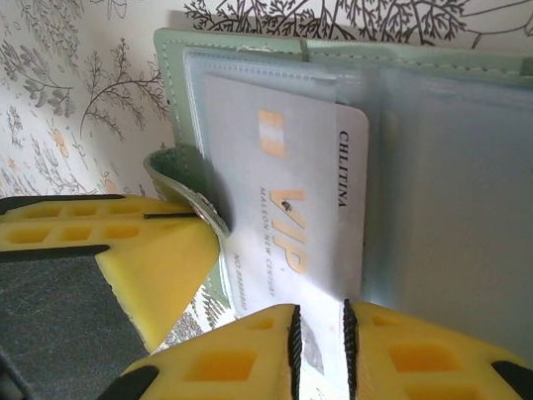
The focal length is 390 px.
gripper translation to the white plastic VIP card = left by 0.3 in, up by 1.4 in, forward by 0.7 in
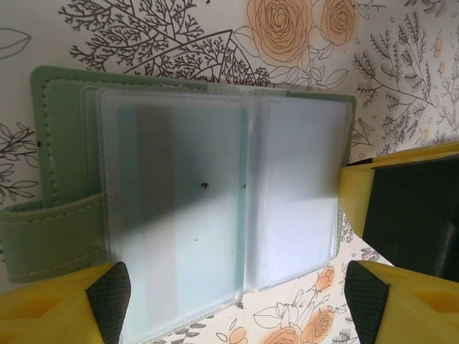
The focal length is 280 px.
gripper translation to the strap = left by 2.4 in, up by 0.5 in, forward by 0.0 in
